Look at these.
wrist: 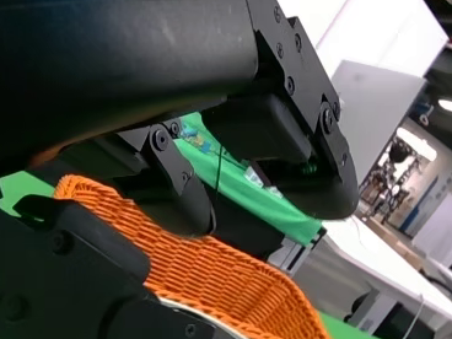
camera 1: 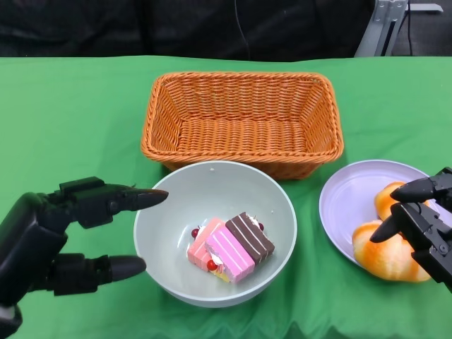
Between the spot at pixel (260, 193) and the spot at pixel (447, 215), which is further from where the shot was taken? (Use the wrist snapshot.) the spot at pixel (447, 215)
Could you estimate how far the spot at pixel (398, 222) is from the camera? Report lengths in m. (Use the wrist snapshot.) about 5.32 metres
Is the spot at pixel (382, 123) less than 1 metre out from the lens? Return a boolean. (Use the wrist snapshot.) false
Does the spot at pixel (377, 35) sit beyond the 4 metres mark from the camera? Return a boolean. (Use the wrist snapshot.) false
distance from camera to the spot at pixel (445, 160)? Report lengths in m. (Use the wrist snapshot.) about 5.28 metres
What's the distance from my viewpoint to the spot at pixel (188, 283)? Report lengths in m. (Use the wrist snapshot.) about 0.53 metres
